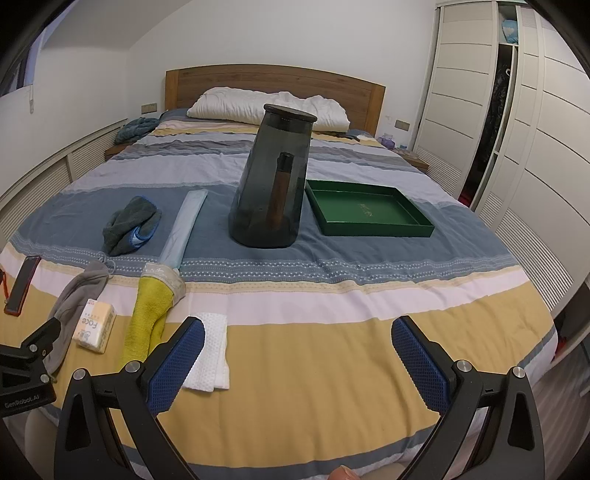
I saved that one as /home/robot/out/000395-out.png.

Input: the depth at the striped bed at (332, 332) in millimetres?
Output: 323
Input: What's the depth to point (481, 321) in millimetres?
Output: 366
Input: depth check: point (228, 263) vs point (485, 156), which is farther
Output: point (485, 156)
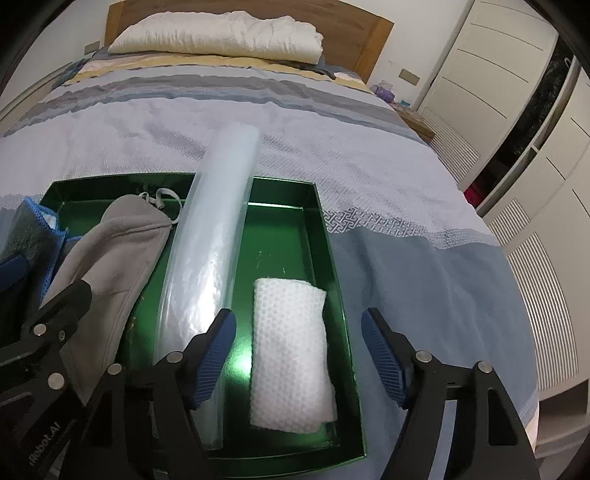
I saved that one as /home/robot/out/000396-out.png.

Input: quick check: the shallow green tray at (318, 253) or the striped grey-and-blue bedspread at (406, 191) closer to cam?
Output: shallow green tray
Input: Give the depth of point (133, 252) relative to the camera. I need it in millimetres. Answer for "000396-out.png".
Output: 148
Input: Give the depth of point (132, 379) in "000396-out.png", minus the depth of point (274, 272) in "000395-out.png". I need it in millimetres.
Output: -350
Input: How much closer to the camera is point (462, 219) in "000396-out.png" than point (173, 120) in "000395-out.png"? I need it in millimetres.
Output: 972
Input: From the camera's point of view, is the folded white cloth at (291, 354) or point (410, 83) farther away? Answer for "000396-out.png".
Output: point (410, 83)
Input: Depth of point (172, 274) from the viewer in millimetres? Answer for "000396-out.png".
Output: 135
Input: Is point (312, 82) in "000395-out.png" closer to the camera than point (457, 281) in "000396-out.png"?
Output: no
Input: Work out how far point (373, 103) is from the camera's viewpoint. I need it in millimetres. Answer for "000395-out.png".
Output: 1654
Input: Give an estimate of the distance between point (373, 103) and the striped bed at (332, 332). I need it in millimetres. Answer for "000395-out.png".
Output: 2064
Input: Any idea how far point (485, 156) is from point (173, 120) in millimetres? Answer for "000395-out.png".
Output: 2485
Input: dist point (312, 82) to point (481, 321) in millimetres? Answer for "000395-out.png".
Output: 1938
